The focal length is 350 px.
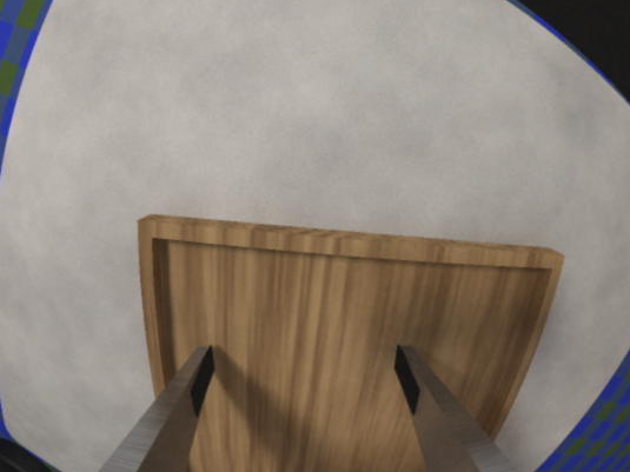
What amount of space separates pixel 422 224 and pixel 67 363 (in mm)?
193

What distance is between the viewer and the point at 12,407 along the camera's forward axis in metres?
0.164

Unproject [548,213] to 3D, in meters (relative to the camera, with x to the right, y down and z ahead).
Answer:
(0.104, -0.009, 0.132)

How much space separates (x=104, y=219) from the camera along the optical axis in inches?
5.14

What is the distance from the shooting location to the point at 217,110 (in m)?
0.121

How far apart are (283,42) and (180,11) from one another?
44 mm

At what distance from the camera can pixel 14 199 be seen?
0.417 feet

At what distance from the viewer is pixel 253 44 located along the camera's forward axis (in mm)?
115

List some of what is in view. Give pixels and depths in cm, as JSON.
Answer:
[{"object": "tray", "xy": [332, 350], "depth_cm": 14.3}]

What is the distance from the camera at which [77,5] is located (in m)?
0.105

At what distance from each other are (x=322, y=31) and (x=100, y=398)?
211 mm

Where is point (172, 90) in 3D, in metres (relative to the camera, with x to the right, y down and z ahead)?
(-0.054, -0.056, 0.118)

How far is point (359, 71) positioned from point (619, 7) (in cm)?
173.0

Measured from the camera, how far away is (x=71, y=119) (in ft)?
0.391

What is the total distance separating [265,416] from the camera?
0.153m
